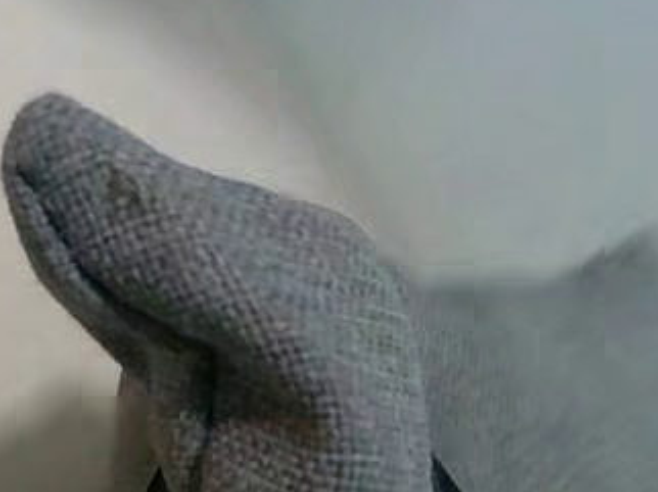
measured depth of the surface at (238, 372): 0.06 m
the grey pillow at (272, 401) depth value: 0.06 m
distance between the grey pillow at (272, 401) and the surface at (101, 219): 0.02 m
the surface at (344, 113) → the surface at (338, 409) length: 0.81 m
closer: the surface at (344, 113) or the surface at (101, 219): the surface at (101, 219)
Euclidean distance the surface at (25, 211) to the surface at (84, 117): 0.01 m
